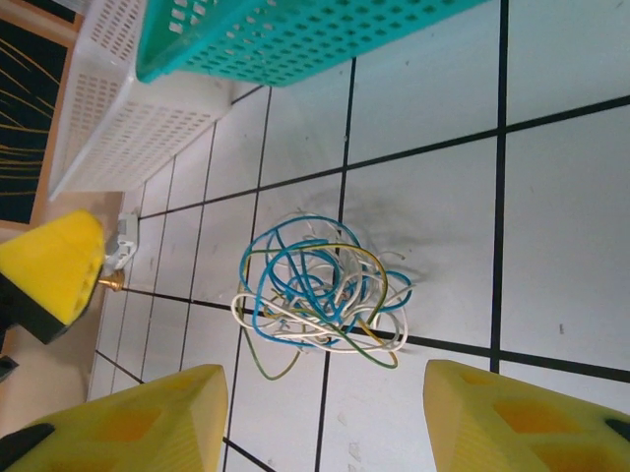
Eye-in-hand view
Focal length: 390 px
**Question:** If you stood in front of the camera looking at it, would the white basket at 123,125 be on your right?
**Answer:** Yes.

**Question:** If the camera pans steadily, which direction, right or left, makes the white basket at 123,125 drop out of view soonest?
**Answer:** Right.

